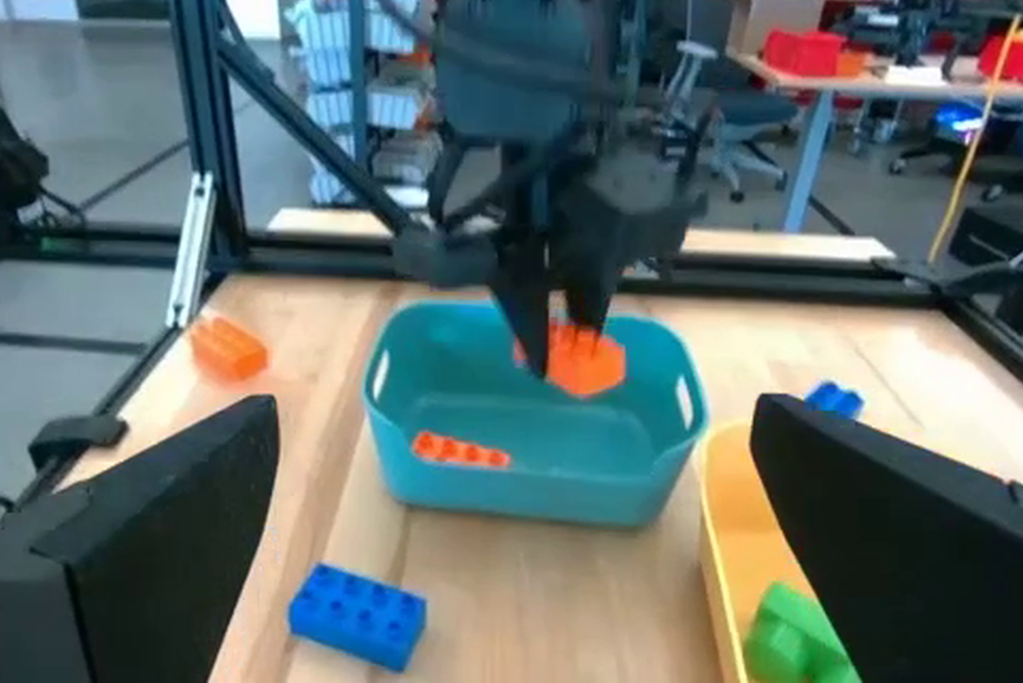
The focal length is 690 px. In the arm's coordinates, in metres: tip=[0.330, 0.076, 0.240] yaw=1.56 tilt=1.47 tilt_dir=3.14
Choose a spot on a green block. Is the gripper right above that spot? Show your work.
Green block: at (794, 650)
Spot straight below the gripper: below the image
Gap right in the image ≈ 0.142 m
Gap up in the image ≈ 0.119 m
Image right, in the arm's axes = (cos(yaw), sin(yaw)) = (cos(1.56), sin(1.56)) = (0.011, 1.000)
Image up, in the arm's axes = (-sin(yaw), cos(yaw)) = (-1.000, 0.011)
Move = gap right · image right + gap up · image up = 0.142 · (0.011, 1.000) + 0.119 · (-1.000, 0.011) = (-0.117, 0.143) m
New position = tip + move = (0.330, 0.076) + (-0.117, 0.143) = (0.213, 0.219) m
Distance to move = √((-0.117)² + 0.143²) = 0.185 m
Lined up (within 0.02 m)? 0.185 ≥ 0.02, so no
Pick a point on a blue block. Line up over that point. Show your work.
Blue block: at (354, 615)
Spot straight below the gripper: below the image
Gap right in the image ≈ -0.064 m
Gap up in the image ≈ 0.139 m
Image right, in the arm's axes = (cos(yaw), sin(yaw)) = (cos(1.56), sin(1.56)) = (0.011, 1.000)
Image up, in the arm's axes = (-sin(yaw), cos(yaw)) = (-1.000, 0.011)
Move = gap right · image right + gap up · image up = -0.064 · (0.011, 1.000) + 0.139 · (-1.000, 0.011) = (-0.140, -0.062) m
New position = tip + move = (0.330, 0.076) + (-0.140, -0.062) = (0.190, 0.014) m
Distance to move = √((-0.140)² + (-0.062)²) = 0.153 m
Lined up to begin with (within 0.02 m)? 0.153 ≥ 0.02, so no
